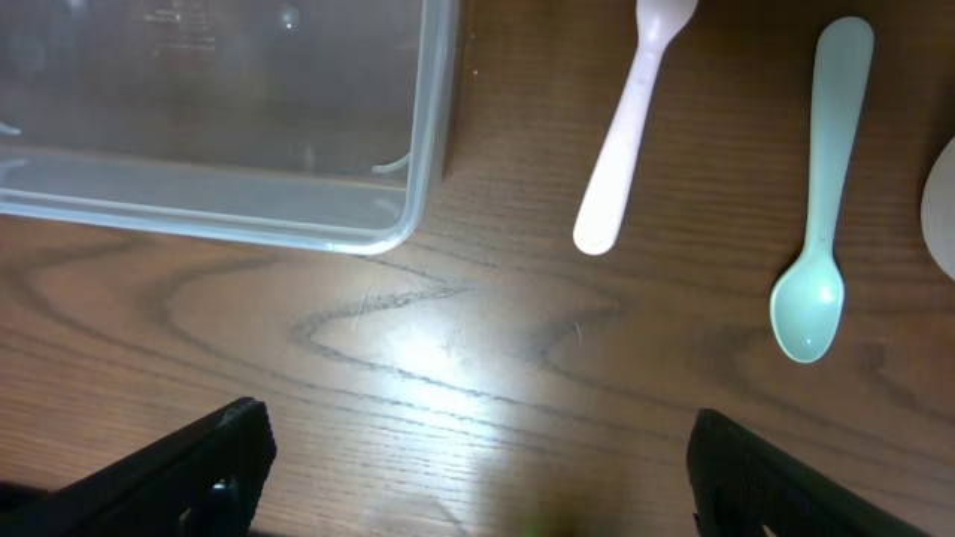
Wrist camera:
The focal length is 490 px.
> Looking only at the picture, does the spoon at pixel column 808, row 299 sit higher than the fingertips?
Yes.
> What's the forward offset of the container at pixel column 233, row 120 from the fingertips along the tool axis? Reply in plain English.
Moving straight along its axis, the tool tip reaches the level of the container at pixel column 233, row 120 after 195 mm.
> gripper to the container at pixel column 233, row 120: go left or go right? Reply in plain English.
Horizontally, the container at pixel column 233, row 120 is offset from the gripper to the left.
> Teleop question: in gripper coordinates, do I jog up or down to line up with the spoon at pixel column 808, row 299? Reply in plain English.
To aim directly at the spoon at pixel column 808, row 299, the end effector must shift, in its own frame, down.
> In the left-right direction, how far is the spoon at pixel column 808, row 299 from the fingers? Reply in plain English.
I need to move sideways to line up with the spoon at pixel column 808, row 299, and the move is 164 mm right.
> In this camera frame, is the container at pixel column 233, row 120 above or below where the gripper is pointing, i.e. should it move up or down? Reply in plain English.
To face the container at pixel column 233, row 120 head-on, the arm should shift in its camera frame up.
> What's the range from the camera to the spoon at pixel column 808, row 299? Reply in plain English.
The spoon at pixel column 808, row 299 lies at roughly 237 mm from the camera.
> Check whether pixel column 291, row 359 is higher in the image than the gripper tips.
Yes.
